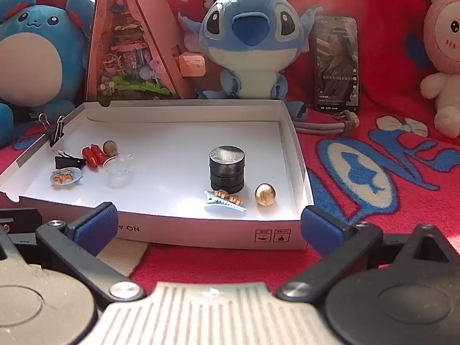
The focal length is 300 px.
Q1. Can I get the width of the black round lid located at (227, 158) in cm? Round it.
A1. 3 cm

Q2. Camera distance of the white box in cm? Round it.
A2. 38 cm

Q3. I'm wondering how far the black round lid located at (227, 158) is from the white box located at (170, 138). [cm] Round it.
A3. 13 cm

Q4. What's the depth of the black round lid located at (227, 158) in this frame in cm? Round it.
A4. 27 cm

